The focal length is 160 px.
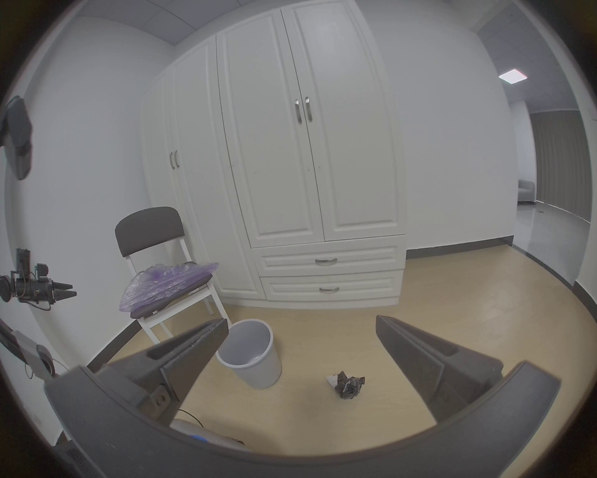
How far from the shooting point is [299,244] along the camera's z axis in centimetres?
79.6

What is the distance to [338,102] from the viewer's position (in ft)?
1.76

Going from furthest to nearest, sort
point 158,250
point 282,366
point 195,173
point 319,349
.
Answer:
point 158,250
point 195,173
point 319,349
point 282,366

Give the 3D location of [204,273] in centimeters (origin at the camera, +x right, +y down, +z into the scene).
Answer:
(-40.8, 14.7, 63.6)

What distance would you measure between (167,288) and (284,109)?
0.88 meters

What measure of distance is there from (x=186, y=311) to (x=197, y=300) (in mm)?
690

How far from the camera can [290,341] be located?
0.74 m

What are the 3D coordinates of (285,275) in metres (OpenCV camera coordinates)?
(-0.067, 0.202, 0.880)

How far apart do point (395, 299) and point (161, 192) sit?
1.63 meters

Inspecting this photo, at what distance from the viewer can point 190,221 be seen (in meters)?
0.89

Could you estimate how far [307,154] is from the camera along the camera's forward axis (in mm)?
643

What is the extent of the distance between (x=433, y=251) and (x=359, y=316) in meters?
1.03

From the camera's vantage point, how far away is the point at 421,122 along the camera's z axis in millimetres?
873

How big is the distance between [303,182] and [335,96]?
40.3 cm

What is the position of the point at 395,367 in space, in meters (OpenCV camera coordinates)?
(0.401, 0.529, 0.493)

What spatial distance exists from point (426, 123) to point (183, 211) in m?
1.85

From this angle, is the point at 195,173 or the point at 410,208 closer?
the point at 195,173

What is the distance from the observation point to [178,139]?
0.72 meters

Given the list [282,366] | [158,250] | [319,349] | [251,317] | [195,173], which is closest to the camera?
[282,366]

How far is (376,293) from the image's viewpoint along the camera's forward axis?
0.81 m

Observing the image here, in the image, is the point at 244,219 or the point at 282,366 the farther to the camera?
the point at 244,219

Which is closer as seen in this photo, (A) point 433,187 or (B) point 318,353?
(B) point 318,353

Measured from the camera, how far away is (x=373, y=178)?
623 mm
